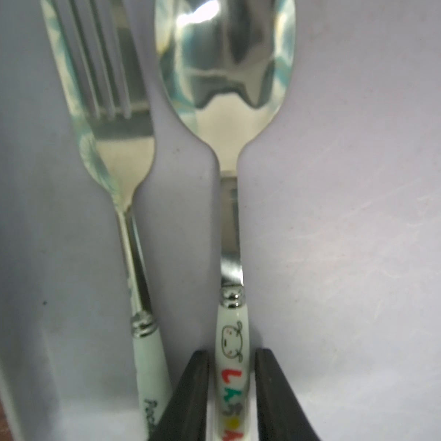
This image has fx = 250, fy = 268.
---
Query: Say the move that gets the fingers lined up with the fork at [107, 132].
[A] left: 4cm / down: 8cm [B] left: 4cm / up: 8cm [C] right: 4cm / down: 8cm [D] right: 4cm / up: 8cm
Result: [B] left: 4cm / up: 8cm
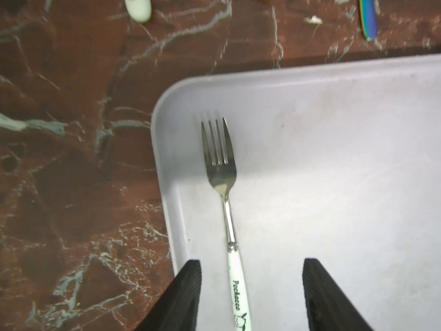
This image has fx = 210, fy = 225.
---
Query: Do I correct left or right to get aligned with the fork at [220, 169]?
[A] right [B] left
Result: [B] left
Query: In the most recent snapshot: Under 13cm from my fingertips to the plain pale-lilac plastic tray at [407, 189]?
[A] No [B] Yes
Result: [A] No
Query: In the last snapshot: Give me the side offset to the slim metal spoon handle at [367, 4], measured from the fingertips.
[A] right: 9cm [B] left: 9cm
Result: [A] right: 9cm
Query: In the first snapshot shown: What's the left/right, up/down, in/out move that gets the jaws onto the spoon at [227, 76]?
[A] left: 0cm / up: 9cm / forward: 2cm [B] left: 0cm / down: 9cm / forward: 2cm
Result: [A] left: 0cm / up: 9cm / forward: 2cm
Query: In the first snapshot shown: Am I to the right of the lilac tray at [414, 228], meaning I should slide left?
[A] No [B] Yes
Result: [A] No
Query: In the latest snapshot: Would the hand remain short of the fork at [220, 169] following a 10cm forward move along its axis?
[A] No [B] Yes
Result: [A] No
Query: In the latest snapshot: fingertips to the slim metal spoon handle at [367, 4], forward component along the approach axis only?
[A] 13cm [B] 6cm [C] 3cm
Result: [A] 13cm
